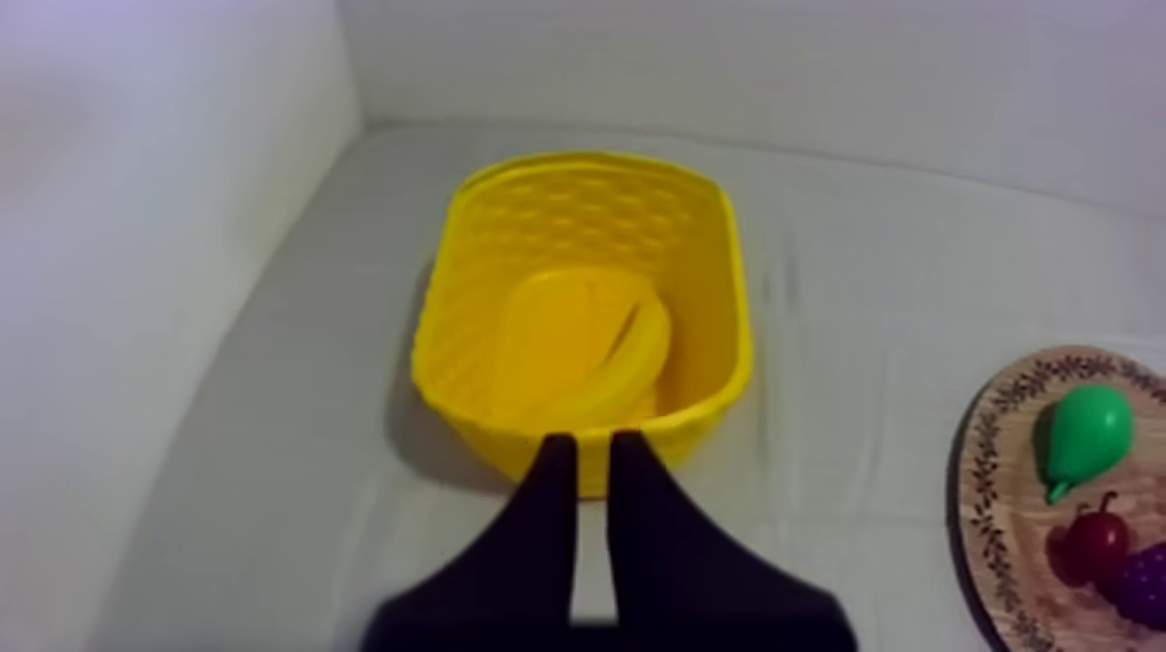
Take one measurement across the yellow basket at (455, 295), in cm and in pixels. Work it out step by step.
True span ≈ 19.8 cm
Opposite edges: (429, 279), (749, 362)
Apparent span = √((749 - 429)² + (362 - 279)²) = 331 px
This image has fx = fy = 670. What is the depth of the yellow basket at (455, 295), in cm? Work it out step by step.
Distance = focal length · true span / apparent span = 670 · 19.8 / 331 = 40.1 cm
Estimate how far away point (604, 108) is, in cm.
66.1
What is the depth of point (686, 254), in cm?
49.1
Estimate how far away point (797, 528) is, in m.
0.419
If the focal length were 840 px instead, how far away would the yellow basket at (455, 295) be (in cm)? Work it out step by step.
Distance = focal length · true span / apparent span = 840 · 19.8 / 331 = 50.2 cm
